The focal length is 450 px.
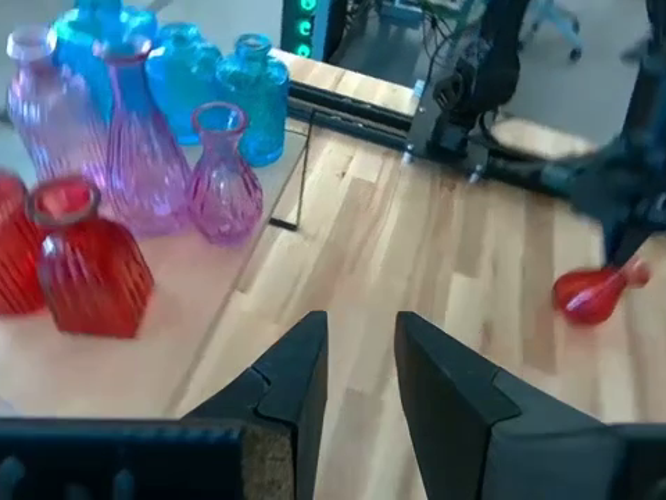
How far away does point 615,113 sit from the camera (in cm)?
237.7

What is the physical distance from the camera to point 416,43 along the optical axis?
2404 millimetres

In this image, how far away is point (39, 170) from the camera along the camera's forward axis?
0.337 meters

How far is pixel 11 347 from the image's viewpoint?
28.9cm

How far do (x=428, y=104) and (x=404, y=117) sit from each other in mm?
49

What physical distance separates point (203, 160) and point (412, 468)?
1.087ft

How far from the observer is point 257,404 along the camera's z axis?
0.062 m

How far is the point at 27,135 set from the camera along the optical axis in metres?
0.314

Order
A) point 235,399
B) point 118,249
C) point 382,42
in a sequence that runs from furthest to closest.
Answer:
point 382,42 > point 118,249 > point 235,399

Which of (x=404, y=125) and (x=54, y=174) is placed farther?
(x=404, y=125)

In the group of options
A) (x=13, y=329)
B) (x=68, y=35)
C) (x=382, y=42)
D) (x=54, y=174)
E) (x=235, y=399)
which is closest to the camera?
(x=235, y=399)

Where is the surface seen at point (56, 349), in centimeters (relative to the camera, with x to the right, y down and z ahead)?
(-18.4, 6.6, 29.3)

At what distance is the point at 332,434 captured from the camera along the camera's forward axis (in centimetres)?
42.8

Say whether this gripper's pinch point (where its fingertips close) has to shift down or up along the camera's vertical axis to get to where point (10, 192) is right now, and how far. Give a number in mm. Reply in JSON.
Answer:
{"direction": "up", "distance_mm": 53}

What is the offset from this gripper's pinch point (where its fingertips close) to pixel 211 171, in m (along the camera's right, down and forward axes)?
(-0.093, -0.074, 0.202)

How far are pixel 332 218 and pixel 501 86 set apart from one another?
29.1 cm

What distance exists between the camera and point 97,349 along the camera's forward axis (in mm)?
297

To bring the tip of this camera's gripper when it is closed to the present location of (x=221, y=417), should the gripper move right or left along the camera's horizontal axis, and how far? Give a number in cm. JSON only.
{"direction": "left", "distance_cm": 2.3}

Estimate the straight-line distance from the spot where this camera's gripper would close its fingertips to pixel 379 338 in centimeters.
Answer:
39.9

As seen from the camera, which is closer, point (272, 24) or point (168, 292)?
point (168, 292)

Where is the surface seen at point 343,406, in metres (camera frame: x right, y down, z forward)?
(0.010, 0.155, 0.446)

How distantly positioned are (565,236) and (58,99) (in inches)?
24.69

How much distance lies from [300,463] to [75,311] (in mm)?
267

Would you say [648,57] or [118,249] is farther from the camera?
[648,57]

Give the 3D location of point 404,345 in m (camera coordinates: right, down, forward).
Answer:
(0.015, 0.020, 0.097)

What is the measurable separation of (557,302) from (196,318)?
430mm

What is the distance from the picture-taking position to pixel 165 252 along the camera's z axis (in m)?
0.353
